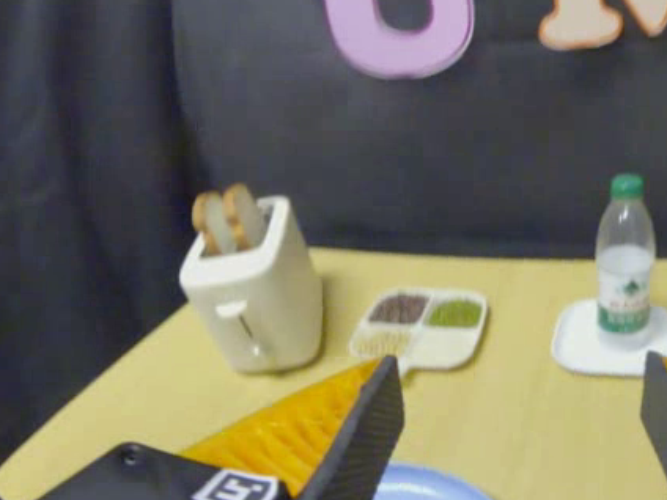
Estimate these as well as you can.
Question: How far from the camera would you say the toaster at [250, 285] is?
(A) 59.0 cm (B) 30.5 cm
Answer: A

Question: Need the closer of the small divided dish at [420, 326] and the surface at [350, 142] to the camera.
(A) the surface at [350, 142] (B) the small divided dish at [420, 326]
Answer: B

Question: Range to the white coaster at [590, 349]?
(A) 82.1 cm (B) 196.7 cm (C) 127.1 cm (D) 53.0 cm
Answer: D

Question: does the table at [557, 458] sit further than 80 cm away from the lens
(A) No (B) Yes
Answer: A

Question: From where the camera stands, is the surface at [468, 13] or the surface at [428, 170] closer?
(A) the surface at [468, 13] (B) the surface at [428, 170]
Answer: A

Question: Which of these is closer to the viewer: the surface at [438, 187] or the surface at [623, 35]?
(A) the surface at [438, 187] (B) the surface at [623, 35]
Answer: B

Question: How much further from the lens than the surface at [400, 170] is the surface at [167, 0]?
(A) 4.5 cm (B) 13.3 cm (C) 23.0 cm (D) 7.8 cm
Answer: B

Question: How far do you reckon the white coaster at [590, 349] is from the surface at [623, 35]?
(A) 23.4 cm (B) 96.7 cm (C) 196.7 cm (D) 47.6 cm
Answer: D

